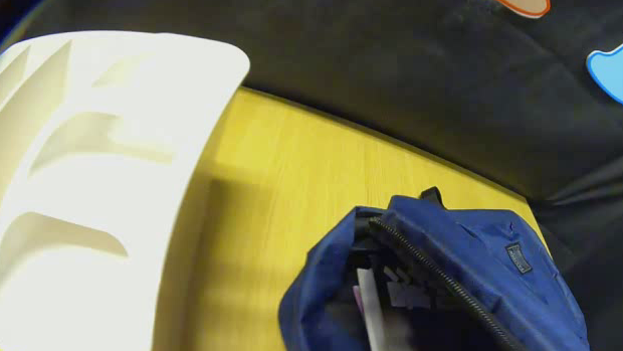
Between the yellow table @ column 272, row 179 and point column 353, row 97, the distance is 18.8 cm.
A straight line from point column 352, row 149 to point column 336, row 83 would be 12.8 cm long.
From the camera's viewpoint, the closer of point column 593, row 151 and point column 616, row 101 is point column 616, row 101.
